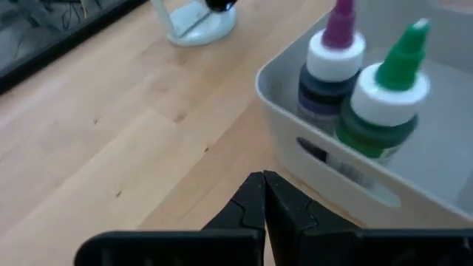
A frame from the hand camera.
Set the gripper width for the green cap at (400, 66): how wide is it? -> ~1.2 centimetres.
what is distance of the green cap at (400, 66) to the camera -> ~9.7 centimetres.
